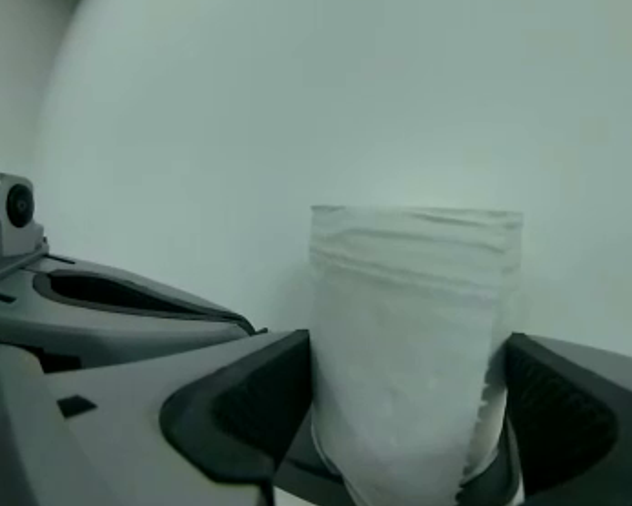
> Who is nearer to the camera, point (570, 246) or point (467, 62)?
Should be point (570, 246).
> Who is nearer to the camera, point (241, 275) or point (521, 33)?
Should be point (521, 33).
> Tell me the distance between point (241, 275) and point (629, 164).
Approximately 11.5 inches.
